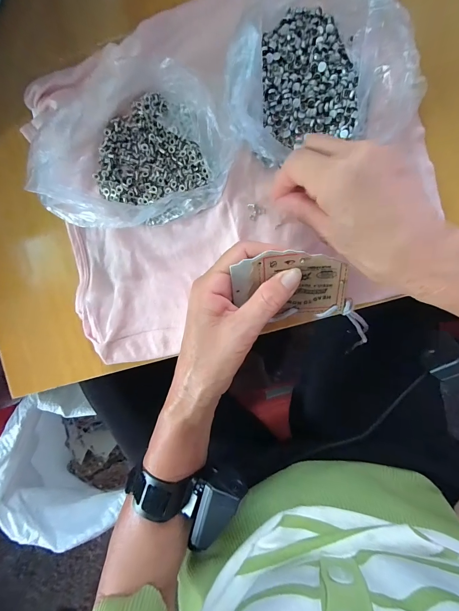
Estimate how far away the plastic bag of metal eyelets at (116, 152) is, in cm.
23.5
